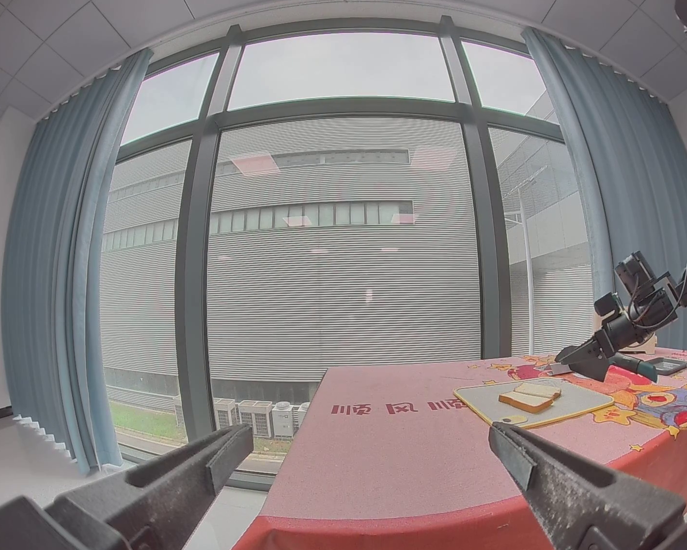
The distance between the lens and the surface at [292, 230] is 1242 millimetres.
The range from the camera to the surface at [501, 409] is 323 millimetres.
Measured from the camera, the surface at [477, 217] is 1181 millimetres away.
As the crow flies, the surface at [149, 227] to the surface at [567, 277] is 2327 millimetres.
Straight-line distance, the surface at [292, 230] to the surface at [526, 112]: 1581 millimetres.
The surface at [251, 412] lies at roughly 1141 millimetres from the camera.
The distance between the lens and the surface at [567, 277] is 1083 millimetres.
